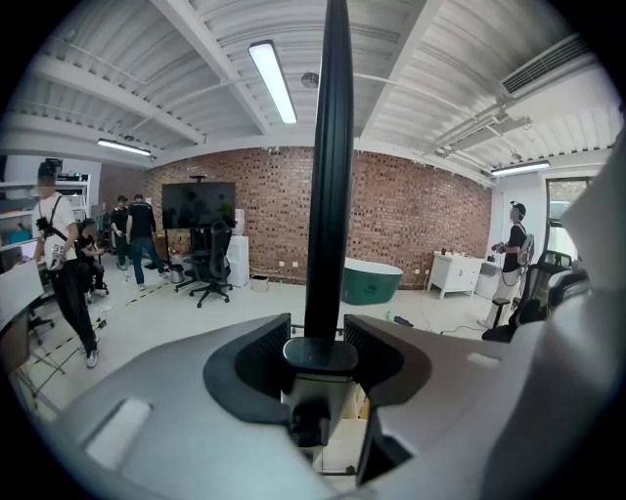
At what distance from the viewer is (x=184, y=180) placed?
236.5 cm

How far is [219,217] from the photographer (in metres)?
2.024

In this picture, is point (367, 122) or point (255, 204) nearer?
point (367, 122)

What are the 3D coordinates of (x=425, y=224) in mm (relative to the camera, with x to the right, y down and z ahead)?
(2049, -377, 2384)

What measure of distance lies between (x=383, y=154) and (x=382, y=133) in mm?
431

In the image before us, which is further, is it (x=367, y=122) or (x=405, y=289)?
(x=405, y=289)

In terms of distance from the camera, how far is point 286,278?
2.617 m

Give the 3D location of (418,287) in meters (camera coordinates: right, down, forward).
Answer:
(2.052, 0.880, 2.576)

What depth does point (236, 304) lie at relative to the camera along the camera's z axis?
1.811m

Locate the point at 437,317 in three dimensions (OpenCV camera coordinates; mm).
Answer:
(1749, 1068, 1643)

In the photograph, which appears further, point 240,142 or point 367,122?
point 240,142

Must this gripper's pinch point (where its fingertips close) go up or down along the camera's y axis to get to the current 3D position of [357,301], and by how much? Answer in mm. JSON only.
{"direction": "down", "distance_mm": 791}

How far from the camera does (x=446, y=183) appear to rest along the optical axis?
2.211 meters

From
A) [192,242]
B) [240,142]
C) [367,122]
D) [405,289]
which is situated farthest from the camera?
[405,289]

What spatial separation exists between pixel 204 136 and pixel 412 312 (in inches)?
196.67

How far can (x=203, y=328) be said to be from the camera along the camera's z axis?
1.243 m

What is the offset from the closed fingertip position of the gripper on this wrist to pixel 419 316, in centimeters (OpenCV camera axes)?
(144.7, 98.2, 161.2)

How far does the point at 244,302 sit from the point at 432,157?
4092 mm

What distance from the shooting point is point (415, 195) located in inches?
90.98

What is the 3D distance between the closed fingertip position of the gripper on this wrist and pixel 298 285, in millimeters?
2613

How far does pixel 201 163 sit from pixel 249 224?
172.9 centimetres

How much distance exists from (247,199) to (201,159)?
147.9cm

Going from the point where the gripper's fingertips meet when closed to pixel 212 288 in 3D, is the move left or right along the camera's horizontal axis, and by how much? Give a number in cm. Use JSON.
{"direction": "left", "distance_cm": 153.3}

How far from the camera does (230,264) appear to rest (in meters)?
2.212

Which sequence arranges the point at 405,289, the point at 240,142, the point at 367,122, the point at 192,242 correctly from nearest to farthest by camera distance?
1. the point at 367,122
2. the point at 192,242
3. the point at 240,142
4. the point at 405,289

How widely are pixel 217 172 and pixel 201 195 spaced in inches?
31.71

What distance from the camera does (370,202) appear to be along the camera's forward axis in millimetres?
2386
